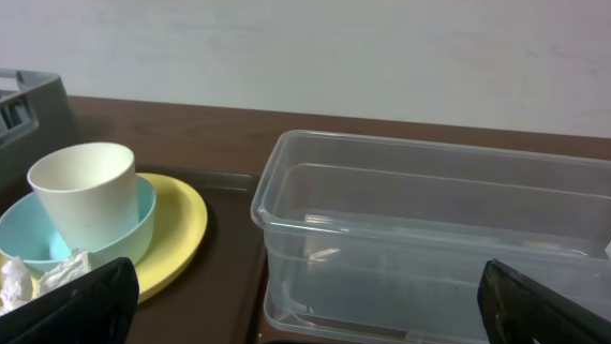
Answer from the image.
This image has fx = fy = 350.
- estimated 3D distance, pixel <74, 255> to pixel <584, 143>: 674 millimeters
- estimated 3D distance, pixel <240, 226> to pixel <241, 279>: 67 millimeters
- estimated 3D distance, pixel <198, 297> to pixel <174, 146>: 271 millimeters
